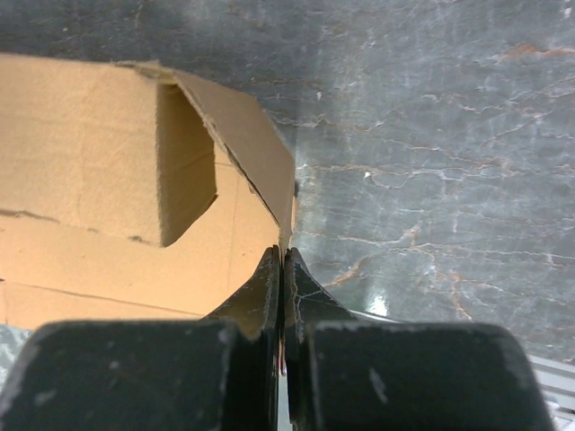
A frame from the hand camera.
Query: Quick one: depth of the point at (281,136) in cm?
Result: approximately 29.4 cm
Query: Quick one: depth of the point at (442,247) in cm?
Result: approximately 33.6 cm
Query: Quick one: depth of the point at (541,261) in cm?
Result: approximately 33.7 cm
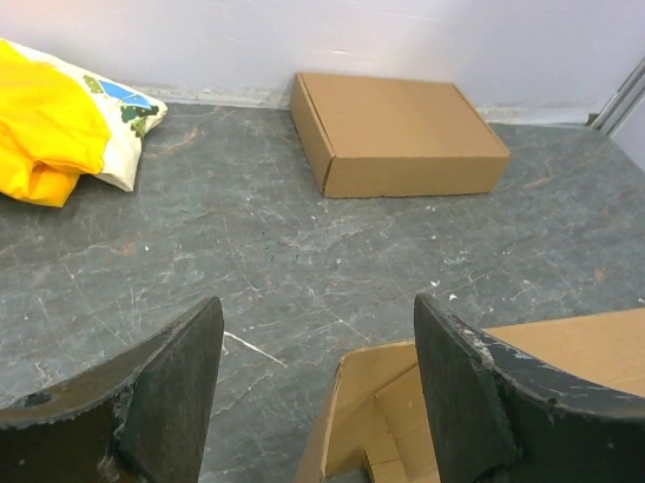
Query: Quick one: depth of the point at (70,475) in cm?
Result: approximately 6.0 cm
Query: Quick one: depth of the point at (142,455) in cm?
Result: approximately 8.2 cm
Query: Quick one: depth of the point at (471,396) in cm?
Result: approximately 9.2 cm
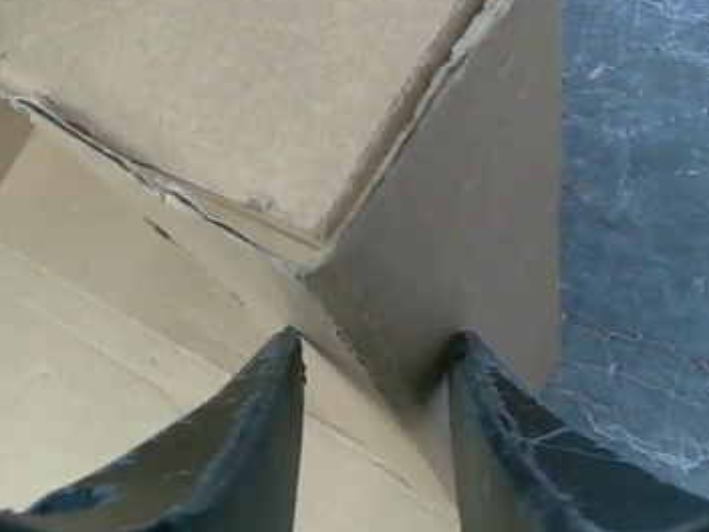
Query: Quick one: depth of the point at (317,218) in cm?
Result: approximately 9.4 cm
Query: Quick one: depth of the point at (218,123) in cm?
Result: approximately 10.7 cm
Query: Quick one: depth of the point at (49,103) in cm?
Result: approximately 12.0 cm
